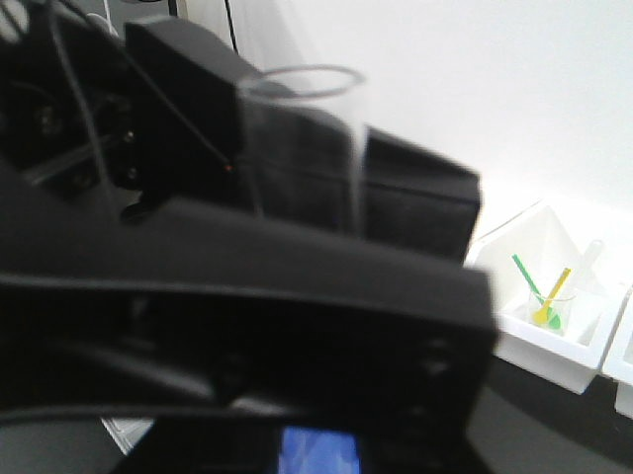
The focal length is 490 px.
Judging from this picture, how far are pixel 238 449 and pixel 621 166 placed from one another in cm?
64.2

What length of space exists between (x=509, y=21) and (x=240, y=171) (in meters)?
0.599

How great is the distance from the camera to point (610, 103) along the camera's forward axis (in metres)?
0.577

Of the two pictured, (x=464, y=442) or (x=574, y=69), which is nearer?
(x=464, y=442)

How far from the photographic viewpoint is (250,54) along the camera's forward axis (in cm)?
102.3

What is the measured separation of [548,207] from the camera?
25.81 inches

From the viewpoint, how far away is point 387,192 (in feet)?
0.399

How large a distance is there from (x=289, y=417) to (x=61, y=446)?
491 mm

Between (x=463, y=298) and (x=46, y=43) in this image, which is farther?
(x=46, y=43)

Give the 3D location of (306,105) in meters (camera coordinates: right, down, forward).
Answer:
(-0.001, -0.023, 0.093)

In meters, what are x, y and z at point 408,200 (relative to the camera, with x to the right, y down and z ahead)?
(0.024, -0.006, 0.122)

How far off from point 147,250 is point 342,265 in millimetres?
25

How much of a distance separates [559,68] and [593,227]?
205mm

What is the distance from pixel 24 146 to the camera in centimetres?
14.0

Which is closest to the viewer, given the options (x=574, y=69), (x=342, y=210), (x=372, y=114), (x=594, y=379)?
(x=342, y=210)

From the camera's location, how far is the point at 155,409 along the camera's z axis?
6.2cm

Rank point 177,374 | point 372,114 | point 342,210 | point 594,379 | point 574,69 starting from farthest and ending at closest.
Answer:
1. point 372,114
2. point 574,69
3. point 594,379
4. point 342,210
5. point 177,374

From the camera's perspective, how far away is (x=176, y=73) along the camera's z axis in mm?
149

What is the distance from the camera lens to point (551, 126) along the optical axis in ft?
2.076

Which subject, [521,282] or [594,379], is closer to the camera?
[594,379]

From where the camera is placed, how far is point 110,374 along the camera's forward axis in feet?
0.200

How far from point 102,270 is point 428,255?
8.3cm

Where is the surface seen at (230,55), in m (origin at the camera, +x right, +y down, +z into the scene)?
(-0.026, -0.053, 0.155)
